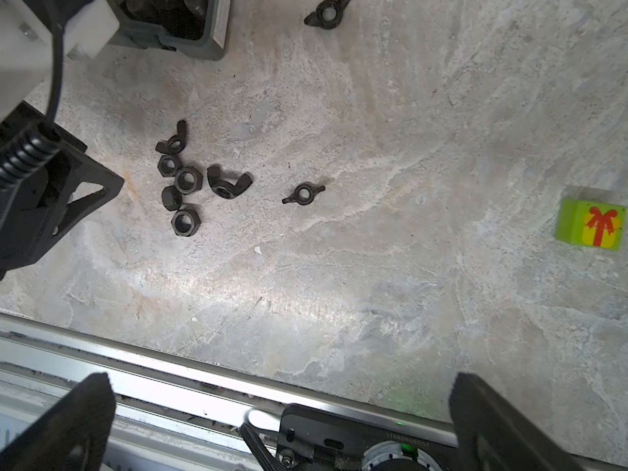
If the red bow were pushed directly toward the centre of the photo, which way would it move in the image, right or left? left
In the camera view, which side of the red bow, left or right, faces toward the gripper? left
